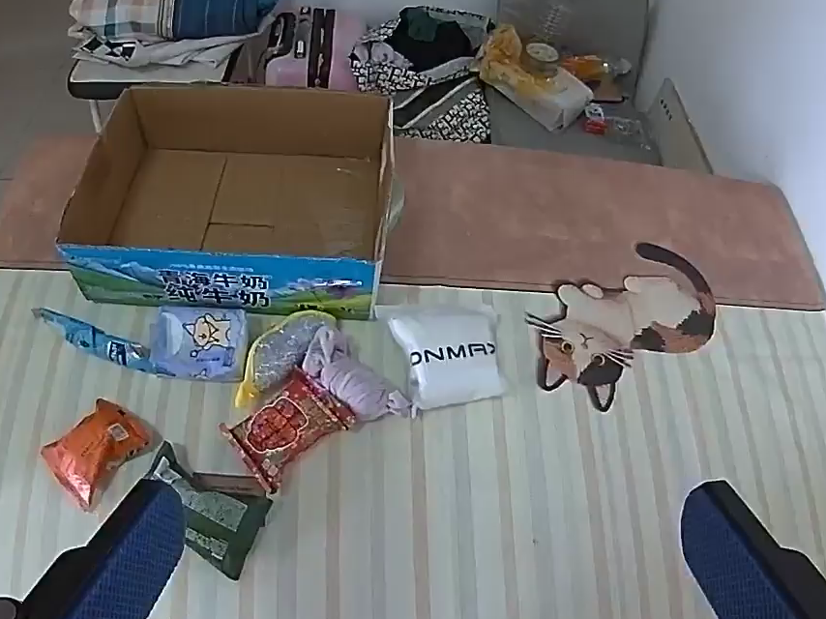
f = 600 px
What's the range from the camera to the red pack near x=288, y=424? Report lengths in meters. From where the picture was taken, the red pack near x=288, y=424 is about 0.581 meters away.
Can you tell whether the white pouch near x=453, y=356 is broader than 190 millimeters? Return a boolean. false
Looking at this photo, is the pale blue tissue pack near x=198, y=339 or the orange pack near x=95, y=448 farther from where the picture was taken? Of the pale blue tissue pack near x=198, y=339 and the orange pack near x=95, y=448, the more distant from the viewpoint is the pale blue tissue pack.
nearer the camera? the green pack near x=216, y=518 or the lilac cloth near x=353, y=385 Checking the green pack near x=216, y=518 against the lilac cloth near x=353, y=385, the one with less depth is the green pack.
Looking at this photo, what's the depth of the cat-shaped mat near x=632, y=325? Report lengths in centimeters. The cat-shaped mat near x=632, y=325 has a depth from the camera of 72.0 centimeters.
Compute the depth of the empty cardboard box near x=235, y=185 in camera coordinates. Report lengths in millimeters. In this image, the depth of the empty cardboard box near x=235, y=185 is roughly 725 millimeters.
